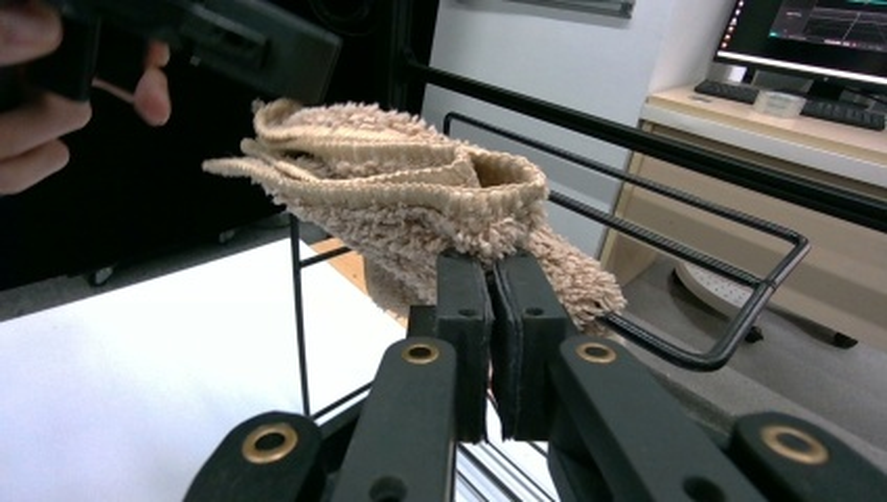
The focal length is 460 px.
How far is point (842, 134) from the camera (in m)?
1.015
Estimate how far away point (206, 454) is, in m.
0.350
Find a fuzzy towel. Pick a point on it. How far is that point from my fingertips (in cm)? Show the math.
Where the fingertips would meet: at (478, 277), depth ≈ 11.2 cm
Fuzzy towel: at (402, 189), depth ≈ 11.3 cm
Forward = object depth - fingertip depth = 11.3 - 11.2 = 0.1 cm
Right of the fingertips ≈ -1.9 cm
Down from the fingertips ≈ -2.2 cm
Straight-line distance = sqrt(forward^2 + right^2 + down^2) = sqrt(0.1^2 + (-1.9)^2 + (-2.2)^2) = 2.9 cm
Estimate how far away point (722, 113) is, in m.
1.089
